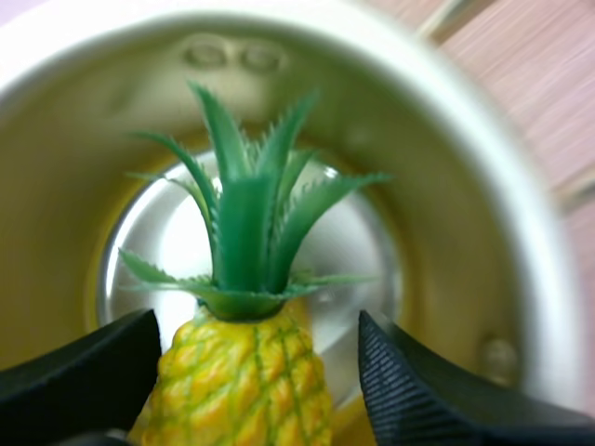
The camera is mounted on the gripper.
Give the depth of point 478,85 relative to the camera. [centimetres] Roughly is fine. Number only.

16

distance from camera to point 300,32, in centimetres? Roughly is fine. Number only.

9

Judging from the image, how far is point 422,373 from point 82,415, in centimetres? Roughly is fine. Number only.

7

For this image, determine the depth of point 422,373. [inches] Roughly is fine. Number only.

3

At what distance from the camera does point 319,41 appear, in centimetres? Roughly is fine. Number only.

9

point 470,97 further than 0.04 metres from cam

Yes.

